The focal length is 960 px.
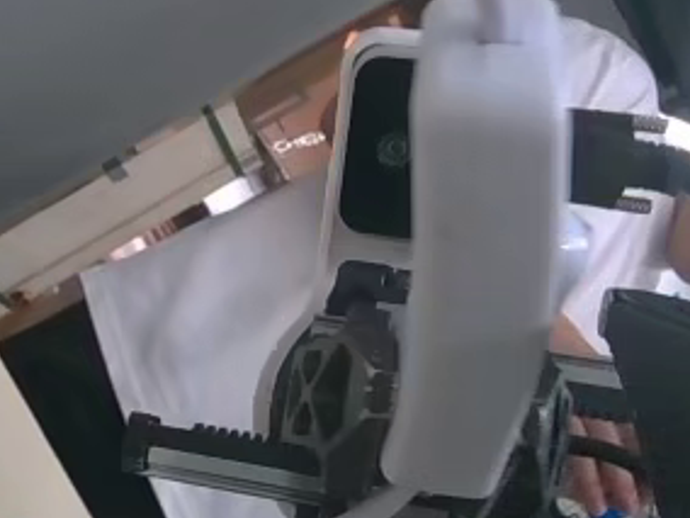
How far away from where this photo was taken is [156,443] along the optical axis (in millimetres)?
196

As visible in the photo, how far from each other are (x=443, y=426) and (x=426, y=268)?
19mm

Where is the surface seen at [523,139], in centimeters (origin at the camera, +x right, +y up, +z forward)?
(1.6, 1.1, 9.1)

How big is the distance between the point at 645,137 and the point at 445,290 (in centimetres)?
12.7

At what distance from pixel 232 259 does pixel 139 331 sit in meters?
0.110

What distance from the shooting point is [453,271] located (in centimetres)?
9.5

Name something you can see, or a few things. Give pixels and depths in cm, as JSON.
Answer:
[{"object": "switch", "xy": [479, 259], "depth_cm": 9.4}]

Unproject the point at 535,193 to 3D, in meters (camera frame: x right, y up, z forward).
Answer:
(0.017, 0.006, 0.093)

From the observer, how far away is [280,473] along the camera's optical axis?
0.196 m

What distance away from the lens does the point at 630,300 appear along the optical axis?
0.100 m

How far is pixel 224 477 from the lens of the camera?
198mm

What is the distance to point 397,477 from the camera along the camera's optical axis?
0.110 m

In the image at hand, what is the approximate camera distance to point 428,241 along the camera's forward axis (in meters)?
0.095

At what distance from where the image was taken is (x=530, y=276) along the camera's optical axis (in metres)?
0.095
